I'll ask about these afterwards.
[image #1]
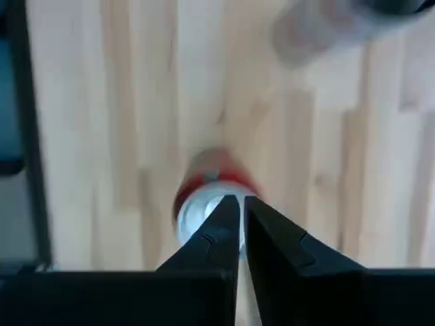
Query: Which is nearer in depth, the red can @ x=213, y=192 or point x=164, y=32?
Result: red can @ x=213, y=192
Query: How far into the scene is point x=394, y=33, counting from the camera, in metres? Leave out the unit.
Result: 0.279
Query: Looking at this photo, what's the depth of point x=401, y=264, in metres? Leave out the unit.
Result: 0.324
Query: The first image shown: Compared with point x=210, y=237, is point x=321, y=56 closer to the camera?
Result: Nope
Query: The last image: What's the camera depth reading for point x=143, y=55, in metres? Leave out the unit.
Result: 0.283
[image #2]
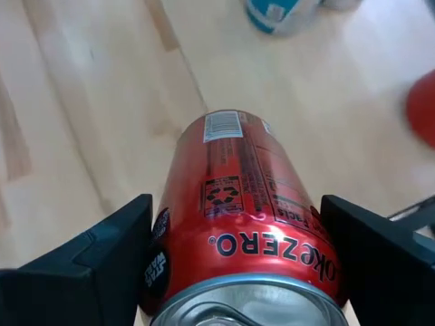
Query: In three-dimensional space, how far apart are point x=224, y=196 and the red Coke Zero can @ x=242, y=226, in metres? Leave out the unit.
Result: 0.012
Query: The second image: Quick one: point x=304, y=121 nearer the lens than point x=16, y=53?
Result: Yep
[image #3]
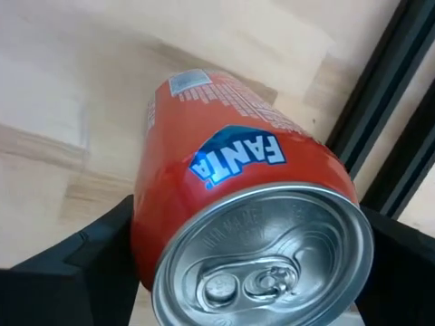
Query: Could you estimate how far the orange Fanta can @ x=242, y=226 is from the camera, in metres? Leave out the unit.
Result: 0.066
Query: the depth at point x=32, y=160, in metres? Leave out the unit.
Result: 0.176
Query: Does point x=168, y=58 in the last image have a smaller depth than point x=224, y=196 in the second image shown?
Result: Nope
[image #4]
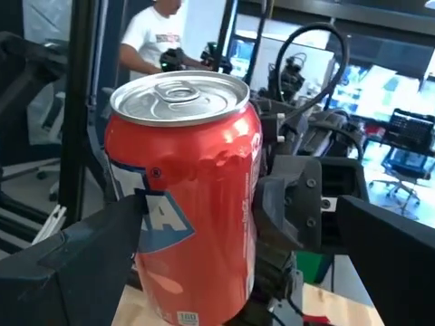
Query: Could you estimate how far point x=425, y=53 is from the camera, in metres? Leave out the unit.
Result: 3.431
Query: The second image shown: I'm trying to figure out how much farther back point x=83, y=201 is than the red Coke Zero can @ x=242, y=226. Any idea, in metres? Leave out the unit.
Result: 0.269
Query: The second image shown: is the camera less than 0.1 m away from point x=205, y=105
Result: Nope
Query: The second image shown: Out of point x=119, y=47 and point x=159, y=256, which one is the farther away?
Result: point x=119, y=47
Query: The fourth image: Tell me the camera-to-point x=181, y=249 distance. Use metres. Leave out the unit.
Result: 0.110
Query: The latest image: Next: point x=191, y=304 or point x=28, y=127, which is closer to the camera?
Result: point x=191, y=304
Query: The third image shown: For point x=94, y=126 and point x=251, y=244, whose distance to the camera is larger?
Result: point x=94, y=126
